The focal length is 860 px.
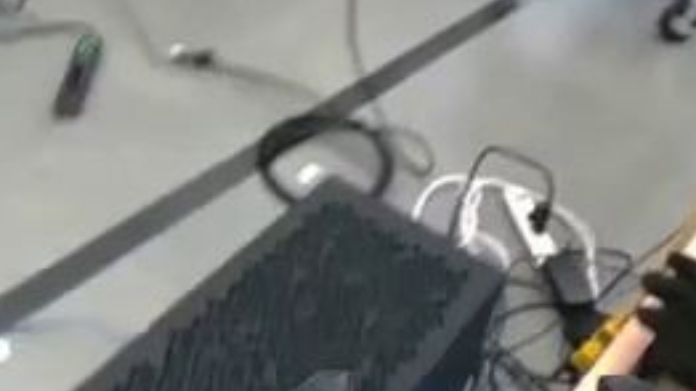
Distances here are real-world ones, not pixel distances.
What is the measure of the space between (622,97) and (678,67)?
265 millimetres

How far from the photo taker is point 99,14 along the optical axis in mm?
2205

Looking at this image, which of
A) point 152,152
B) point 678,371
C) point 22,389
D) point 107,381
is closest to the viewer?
point 678,371

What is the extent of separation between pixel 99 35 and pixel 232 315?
145.7 cm

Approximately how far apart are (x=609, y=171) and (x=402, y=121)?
49.8 cm

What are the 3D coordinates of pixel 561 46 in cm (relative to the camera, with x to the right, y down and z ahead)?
(58.8, -40.4, 236.0)

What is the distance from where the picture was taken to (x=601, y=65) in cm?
231.7

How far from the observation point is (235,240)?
67.58 inches

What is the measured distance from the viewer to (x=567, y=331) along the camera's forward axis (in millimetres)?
1580

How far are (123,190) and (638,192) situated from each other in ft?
3.702

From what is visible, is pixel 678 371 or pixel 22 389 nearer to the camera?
pixel 678 371

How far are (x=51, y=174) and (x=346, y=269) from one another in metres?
1.055

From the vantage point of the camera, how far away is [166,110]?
1.974 metres

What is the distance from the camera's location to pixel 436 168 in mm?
1919

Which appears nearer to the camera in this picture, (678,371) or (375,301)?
(678,371)

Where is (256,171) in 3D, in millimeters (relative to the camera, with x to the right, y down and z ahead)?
(-191, -47, 1865)

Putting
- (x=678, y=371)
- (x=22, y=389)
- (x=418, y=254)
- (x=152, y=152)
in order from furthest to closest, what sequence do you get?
(x=152, y=152) > (x=22, y=389) > (x=418, y=254) > (x=678, y=371)

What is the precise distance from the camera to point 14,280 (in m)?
1.584

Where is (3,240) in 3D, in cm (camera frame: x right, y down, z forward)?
(-63.8, 8.8, 164.9)

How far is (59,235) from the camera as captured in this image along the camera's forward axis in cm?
167.6

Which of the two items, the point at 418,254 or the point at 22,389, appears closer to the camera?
the point at 418,254

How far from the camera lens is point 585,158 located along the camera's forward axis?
2014mm

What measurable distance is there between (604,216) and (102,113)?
1124 mm
